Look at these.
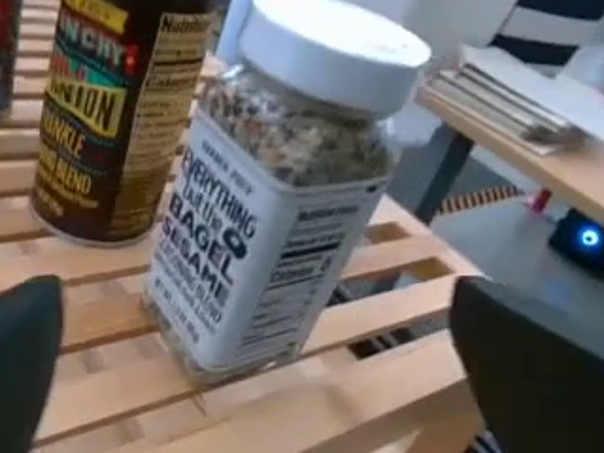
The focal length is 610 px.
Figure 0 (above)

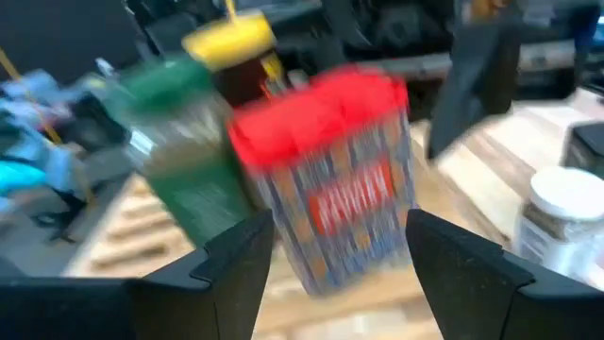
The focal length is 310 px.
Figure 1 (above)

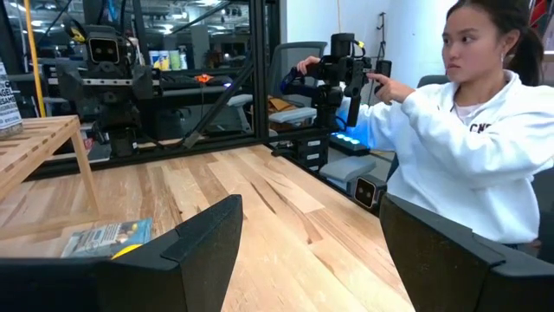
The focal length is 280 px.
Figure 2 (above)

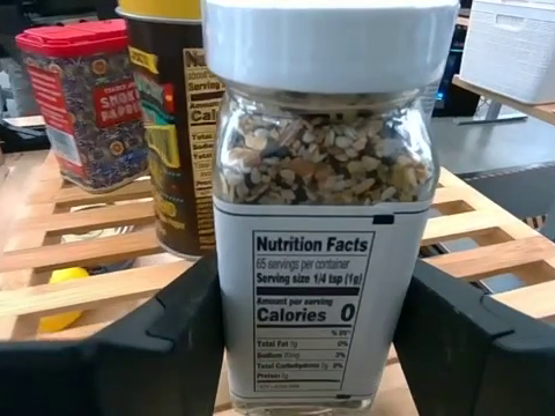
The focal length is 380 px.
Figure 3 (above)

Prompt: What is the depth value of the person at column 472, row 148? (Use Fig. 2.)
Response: 47.9 cm

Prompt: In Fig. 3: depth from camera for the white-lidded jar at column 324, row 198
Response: 6.6 cm

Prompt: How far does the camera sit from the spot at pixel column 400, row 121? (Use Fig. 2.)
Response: 62.6 cm

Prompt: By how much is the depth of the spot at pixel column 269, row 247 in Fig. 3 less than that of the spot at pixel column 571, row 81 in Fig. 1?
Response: 9.2 cm

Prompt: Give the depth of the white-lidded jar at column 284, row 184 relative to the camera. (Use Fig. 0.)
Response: 14.1 cm

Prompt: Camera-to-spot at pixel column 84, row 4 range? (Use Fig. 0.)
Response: 16.9 cm

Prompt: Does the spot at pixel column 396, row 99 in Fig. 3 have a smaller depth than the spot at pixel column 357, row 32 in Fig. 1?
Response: Yes

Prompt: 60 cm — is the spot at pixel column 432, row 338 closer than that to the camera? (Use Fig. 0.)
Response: Yes

